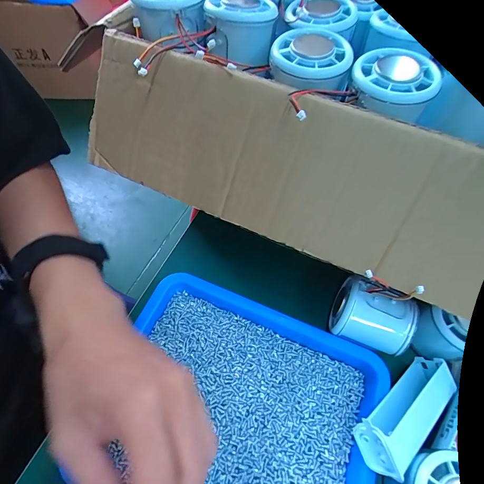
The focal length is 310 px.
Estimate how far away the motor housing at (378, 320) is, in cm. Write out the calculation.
Opposite edges: (334, 300), (415, 331)
Real span ≈ 7.7 cm
Span in the image = √((415 − 334)² + (331 − 300)²) = 87 px
Distance from the camera = focal length × real span ÷ span in the image = 310 × 7.7 ÷ 87 = 27.4 cm
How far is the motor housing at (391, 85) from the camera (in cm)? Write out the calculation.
Opposite edges: (350, 84), (442, 84)
Real span ≈ 6.4 cm
Span in the image = 442 − 350 = 92 px
Distance from the camera = focal length × real span ÷ span in the image = 310 × 6.4 ÷ 92 = 21.6 cm
